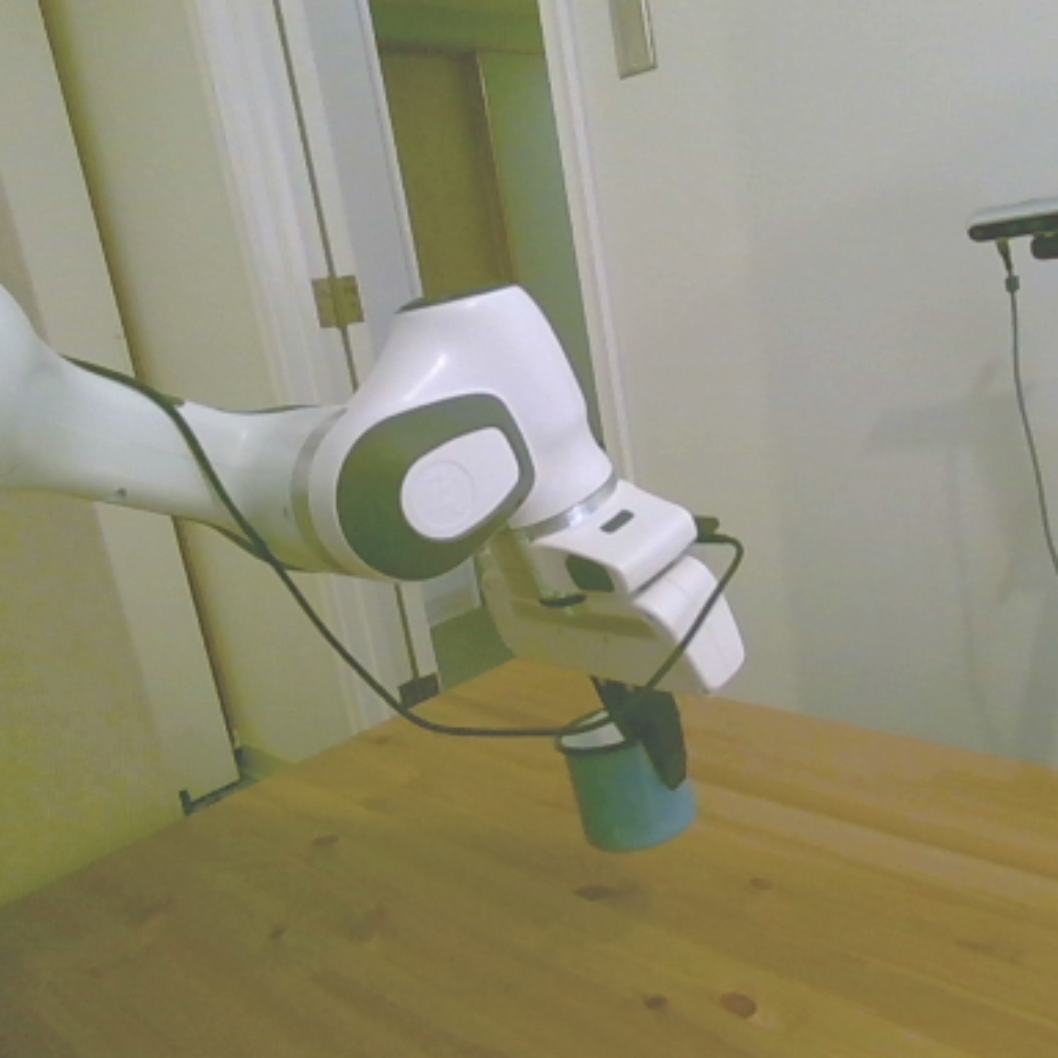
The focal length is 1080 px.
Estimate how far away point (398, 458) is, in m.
0.528
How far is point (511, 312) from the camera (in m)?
0.583
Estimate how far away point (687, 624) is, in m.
0.604
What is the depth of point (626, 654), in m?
0.656
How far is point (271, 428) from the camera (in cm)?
60.7
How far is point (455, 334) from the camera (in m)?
0.567
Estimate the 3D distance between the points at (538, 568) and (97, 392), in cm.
24.1
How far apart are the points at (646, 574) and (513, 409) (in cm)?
11.4
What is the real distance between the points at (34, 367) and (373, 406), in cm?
15.2
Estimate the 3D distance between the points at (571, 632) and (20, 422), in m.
0.334
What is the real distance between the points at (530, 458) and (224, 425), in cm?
17.0
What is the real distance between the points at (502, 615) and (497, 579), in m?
0.034
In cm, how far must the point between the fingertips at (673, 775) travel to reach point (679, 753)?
2.2
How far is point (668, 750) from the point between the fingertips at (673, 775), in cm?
3.1
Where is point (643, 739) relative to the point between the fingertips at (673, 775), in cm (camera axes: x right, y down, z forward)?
-2.0, -2.9, -2.3
